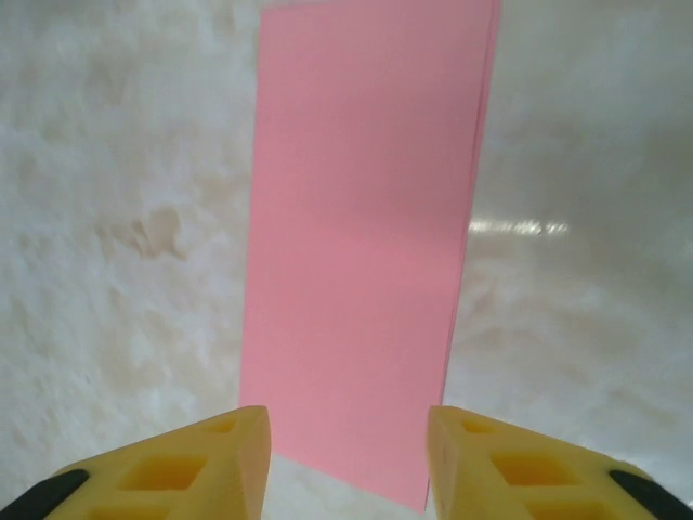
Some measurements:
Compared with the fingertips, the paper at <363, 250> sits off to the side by 0.6 centimetres right.
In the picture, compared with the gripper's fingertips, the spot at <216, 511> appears lower.
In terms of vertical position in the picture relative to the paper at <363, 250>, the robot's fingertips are further down.
